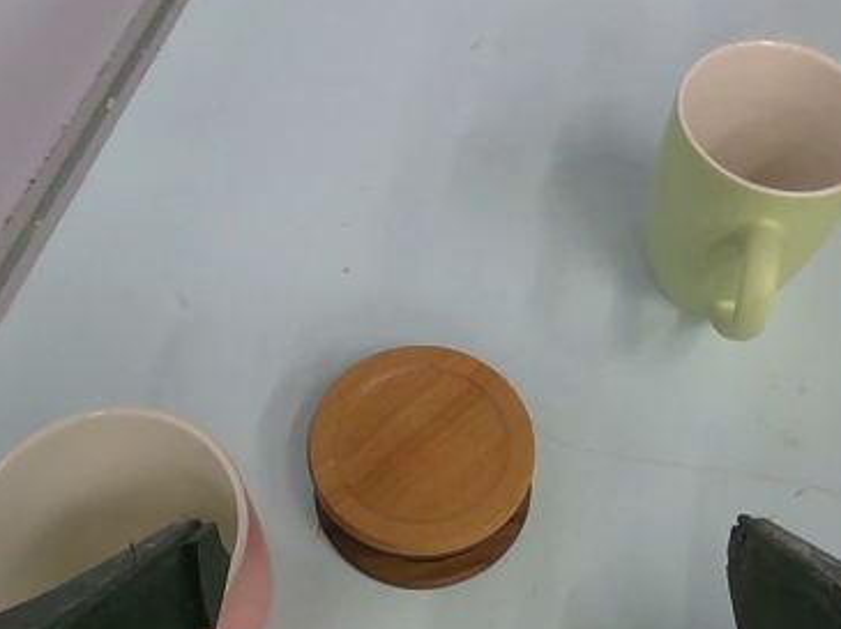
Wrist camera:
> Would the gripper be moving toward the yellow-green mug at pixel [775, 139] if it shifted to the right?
yes
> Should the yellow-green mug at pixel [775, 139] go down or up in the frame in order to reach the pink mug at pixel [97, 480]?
down
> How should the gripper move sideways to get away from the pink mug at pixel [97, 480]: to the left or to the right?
right
